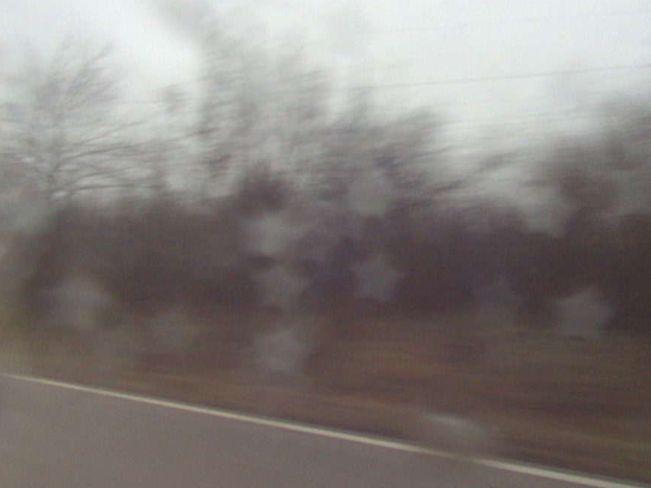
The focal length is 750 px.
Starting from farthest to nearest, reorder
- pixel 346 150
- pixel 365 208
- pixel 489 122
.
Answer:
pixel 489 122 → pixel 346 150 → pixel 365 208

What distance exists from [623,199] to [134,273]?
33.4 feet

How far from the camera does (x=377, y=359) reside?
10312mm

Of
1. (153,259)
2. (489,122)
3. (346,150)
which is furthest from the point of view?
(153,259)

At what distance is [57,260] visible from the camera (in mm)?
18644

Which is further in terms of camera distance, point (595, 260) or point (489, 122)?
point (489, 122)

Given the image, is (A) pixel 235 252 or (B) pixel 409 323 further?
(A) pixel 235 252

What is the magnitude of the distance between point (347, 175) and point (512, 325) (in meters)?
5.04

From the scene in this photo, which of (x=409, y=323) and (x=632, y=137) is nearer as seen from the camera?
(x=632, y=137)

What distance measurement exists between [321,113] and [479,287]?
5.45 meters

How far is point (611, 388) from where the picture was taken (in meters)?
8.16

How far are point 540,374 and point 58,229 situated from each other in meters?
15.1

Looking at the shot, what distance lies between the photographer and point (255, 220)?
46.4 feet

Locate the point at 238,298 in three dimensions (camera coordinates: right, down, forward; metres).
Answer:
(-1.65, 1.00, 14.01)

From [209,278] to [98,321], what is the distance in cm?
291

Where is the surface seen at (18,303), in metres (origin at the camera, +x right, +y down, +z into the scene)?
(-8.01, 1.49, 19.45)

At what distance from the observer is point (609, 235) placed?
965 centimetres

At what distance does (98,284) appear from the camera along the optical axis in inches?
713

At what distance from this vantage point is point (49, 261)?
1911 centimetres

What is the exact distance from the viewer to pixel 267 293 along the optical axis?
13424 millimetres

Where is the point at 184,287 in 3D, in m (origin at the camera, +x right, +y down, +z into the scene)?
(-2.83, 0.84, 14.93)

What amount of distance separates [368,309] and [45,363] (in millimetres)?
5628

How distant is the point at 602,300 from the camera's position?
9.60 metres
